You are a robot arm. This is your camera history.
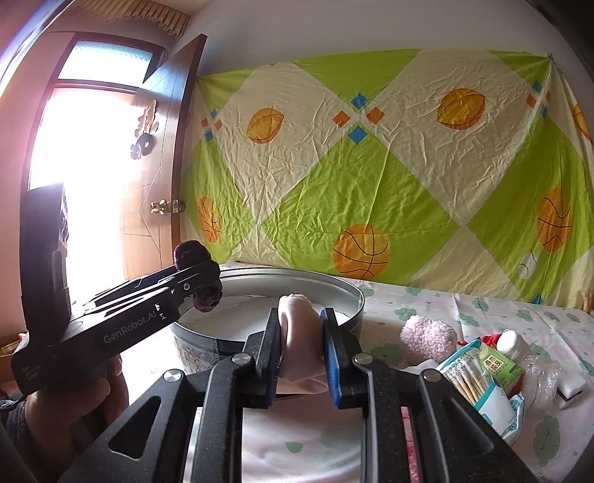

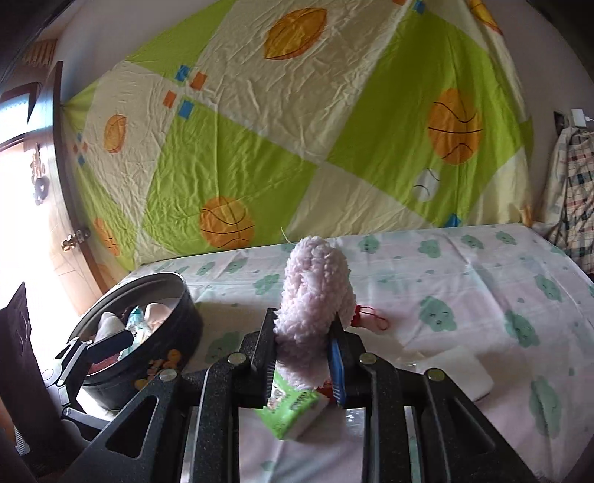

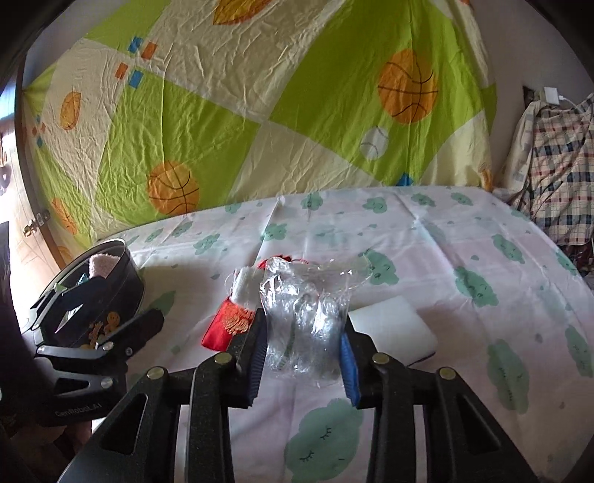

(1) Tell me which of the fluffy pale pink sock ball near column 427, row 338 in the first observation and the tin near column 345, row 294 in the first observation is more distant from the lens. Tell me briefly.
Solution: It would be the tin.
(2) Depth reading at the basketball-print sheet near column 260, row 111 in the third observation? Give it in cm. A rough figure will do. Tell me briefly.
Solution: Depth: 36cm.
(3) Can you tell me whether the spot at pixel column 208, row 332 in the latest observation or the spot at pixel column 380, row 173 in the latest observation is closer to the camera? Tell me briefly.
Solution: Going with the spot at pixel column 208, row 332 in the latest observation.
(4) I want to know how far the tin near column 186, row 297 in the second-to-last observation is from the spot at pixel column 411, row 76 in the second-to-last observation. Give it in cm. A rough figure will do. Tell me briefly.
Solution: I get 54cm.
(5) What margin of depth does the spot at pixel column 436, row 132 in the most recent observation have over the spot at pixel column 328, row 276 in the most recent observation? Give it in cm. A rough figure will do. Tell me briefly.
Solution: The spot at pixel column 436, row 132 in the most recent observation is farther by 25cm.
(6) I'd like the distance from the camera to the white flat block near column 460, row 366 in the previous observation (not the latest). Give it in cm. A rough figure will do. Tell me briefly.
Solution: Maybe 14cm.
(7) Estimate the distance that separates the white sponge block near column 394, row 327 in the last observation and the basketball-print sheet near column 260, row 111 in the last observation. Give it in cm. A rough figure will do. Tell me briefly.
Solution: About 41cm.
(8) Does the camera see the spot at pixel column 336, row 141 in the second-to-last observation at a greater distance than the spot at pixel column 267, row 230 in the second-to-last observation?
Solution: No
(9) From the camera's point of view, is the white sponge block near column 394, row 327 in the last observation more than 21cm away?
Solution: No
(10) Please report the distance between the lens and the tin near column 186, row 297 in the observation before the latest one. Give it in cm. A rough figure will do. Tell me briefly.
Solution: I'd say 28cm.
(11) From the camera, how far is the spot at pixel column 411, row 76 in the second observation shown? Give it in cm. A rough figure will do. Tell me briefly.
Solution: About 29cm.
